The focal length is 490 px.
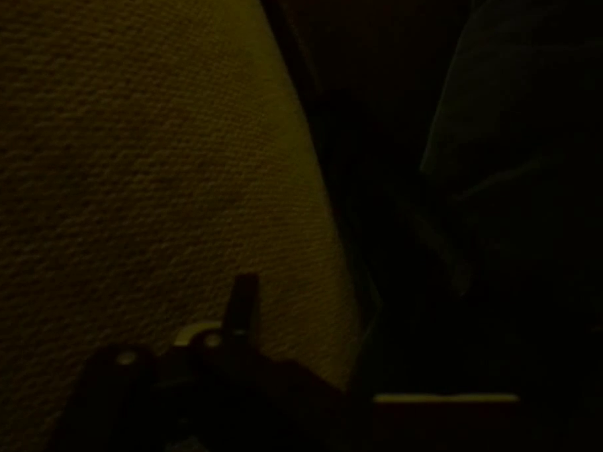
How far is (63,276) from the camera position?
0.137 metres

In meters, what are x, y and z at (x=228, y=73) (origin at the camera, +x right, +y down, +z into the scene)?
(-0.031, -0.064, 0.203)

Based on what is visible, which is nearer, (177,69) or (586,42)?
(177,69)

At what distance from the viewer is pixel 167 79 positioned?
171 millimetres

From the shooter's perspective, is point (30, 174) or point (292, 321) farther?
point (292, 321)

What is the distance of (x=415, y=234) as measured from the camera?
0.224 meters

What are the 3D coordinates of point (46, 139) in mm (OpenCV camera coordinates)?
(-73, -24, 138)

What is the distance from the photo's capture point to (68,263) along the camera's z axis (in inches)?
5.45

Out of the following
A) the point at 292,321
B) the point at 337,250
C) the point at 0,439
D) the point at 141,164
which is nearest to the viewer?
the point at 0,439

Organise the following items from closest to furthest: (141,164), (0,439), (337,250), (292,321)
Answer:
(0,439) < (141,164) < (292,321) < (337,250)

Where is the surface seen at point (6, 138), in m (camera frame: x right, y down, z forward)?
(-0.080, -0.024, 0.132)

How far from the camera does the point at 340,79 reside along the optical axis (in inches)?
12.87

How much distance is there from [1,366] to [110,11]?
0.113 m

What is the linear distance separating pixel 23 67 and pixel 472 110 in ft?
0.646

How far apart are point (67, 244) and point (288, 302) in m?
0.091

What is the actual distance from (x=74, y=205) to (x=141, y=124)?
0.116ft

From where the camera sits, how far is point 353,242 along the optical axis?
26.1cm

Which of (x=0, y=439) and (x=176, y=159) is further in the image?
(x=176, y=159)

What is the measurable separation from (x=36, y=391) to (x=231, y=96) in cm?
12.7

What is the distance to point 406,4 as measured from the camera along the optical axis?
30.7 cm

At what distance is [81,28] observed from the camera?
0.149 metres

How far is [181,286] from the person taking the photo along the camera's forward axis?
160 millimetres
